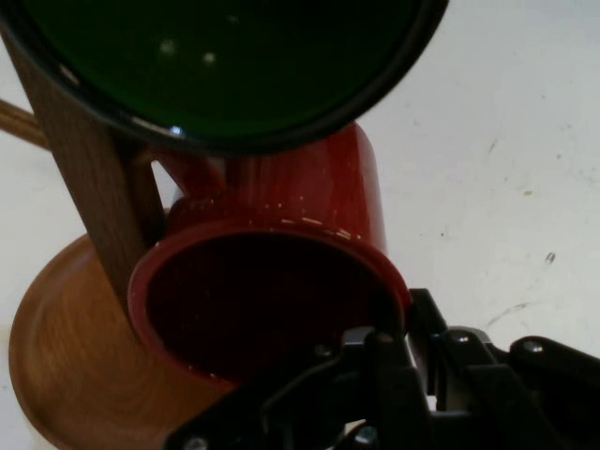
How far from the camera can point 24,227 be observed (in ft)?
1.15

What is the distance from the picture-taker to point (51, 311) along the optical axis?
0.946ft

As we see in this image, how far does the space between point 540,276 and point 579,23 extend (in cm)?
27.1

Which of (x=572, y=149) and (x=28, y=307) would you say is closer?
(x=28, y=307)

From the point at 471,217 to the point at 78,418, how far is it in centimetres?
24.3

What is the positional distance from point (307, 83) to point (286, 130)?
12 millimetres

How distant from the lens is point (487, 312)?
1.015 ft

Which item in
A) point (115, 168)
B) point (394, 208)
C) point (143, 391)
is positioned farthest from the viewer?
point (394, 208)

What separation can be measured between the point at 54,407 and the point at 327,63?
215 mm

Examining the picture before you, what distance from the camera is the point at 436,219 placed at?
0.35m

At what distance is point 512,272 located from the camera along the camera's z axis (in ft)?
1.07

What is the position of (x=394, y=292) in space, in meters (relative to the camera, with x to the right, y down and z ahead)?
(0.027, 0.020, 0.166)

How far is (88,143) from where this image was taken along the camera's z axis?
171mm

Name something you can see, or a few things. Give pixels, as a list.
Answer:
- red mug (319,202)

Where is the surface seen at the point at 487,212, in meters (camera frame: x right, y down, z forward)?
(0.116, -0.008, 0.353)

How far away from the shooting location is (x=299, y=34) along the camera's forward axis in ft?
0.41

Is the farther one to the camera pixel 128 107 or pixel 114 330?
pixel 114 330

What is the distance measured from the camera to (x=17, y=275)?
32.9 centimetres
